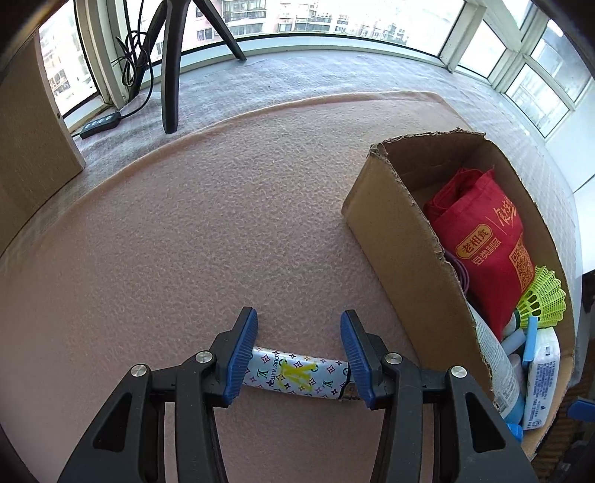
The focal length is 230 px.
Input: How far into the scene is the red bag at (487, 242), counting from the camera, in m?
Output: Maybe 0.116 m.
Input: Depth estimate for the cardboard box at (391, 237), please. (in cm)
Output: The camera is 11.1 cm from the cardboard box at (391, 237).
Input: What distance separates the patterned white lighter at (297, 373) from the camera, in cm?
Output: Close to 10.8 cm.
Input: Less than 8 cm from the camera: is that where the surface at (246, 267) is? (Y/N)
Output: N.
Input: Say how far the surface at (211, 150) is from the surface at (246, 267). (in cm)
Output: My estimate is 10.8 cm.
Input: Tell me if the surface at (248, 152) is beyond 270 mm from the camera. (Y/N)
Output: N.
